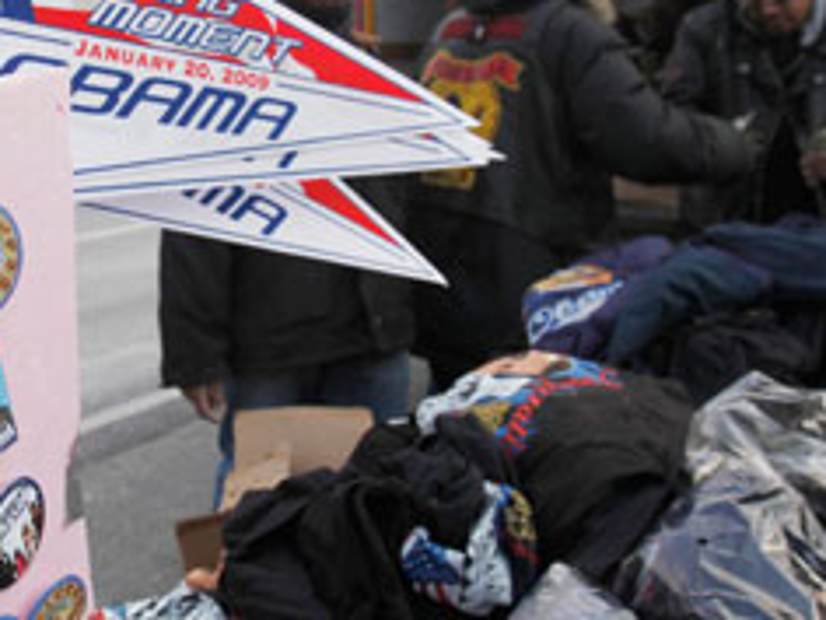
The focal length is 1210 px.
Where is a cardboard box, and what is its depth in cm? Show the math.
Location: (271, 464)
Opposite edges: (176, 544), (365, 408)
Span in the image = sqrt((365 - 176)^2 + (544 - 408)^2) = 233 px
Real span: about 34.2 cm
Depth = focal length * real span / span in the image = 1210 * 34.2 / 233 = 177.6 cm
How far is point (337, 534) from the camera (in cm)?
127.0
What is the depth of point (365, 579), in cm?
124.9
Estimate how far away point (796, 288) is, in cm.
174.9
